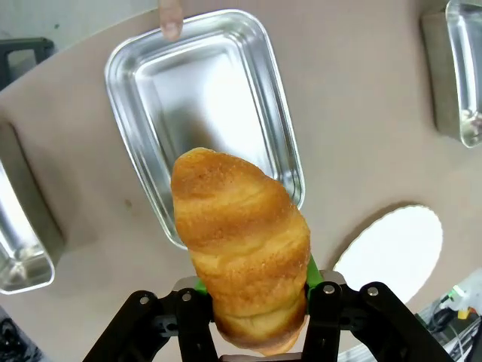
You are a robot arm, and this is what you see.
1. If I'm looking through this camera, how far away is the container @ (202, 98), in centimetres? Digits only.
24
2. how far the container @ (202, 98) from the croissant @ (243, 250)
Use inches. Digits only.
7
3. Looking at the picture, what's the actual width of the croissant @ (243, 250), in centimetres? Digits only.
5
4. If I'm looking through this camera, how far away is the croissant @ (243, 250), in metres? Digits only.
0.10
